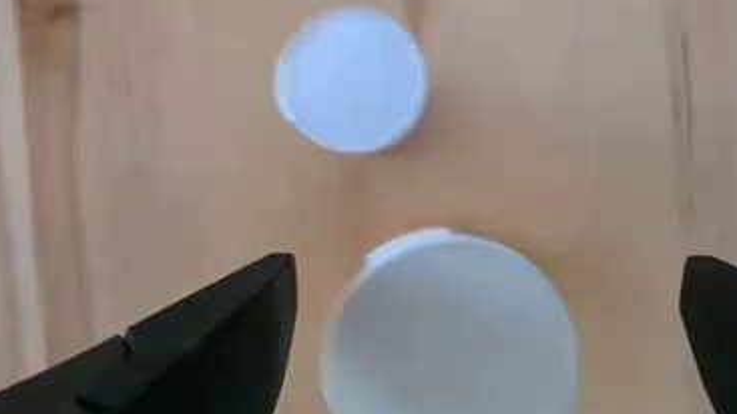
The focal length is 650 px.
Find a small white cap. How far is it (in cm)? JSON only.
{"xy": [350, 79], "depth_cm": 12.2}
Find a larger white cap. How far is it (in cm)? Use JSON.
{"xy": [450, 354], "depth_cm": 12.3}
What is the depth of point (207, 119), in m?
0.179
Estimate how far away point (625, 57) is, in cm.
19.0
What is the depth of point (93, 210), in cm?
17.7
